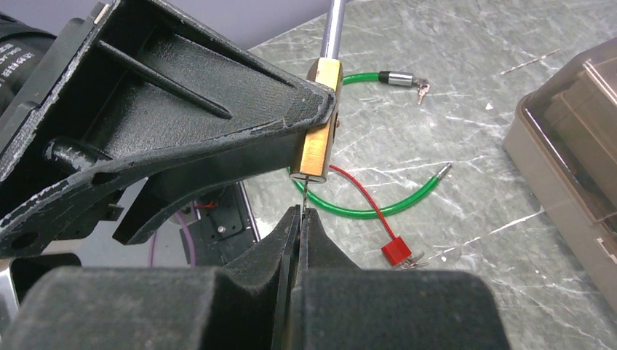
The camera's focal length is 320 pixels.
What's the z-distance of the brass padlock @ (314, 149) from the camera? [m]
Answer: About 0.118 m.
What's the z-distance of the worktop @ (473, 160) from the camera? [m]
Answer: About 0.496 m.
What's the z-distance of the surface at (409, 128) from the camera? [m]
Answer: About 0.533 m.
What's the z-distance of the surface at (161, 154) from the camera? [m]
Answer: About 0.107 m.
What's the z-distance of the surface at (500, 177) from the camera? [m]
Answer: About 0.480 m.
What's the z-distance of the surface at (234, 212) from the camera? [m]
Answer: About 0.543 m.
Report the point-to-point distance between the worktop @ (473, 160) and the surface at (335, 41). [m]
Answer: Somewhere around 0.445 m.
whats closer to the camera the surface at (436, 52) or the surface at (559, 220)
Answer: Looks like the surface at (559, 220).
